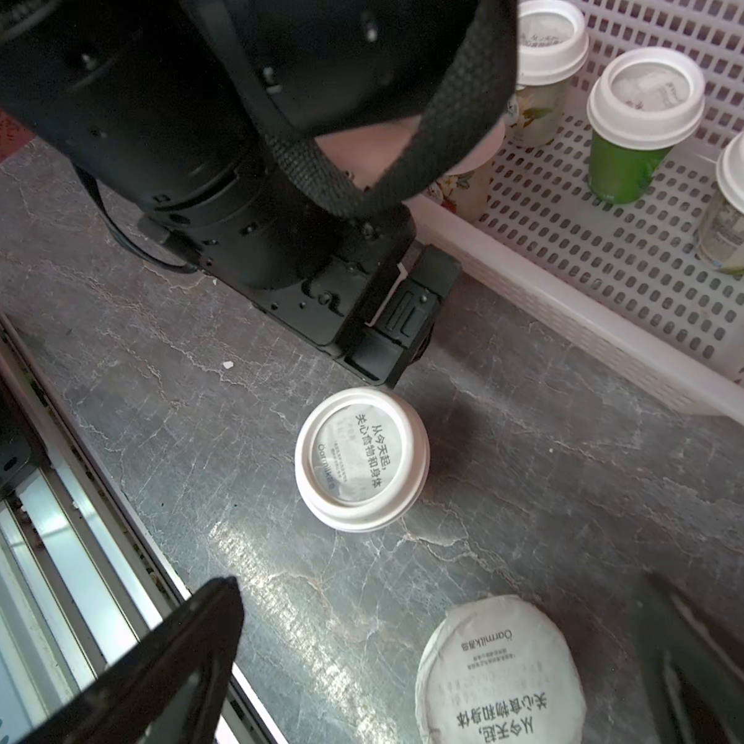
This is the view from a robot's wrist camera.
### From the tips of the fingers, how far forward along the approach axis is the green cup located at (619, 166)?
26.6 cm forward.

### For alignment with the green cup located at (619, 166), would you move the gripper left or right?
I'd say right.

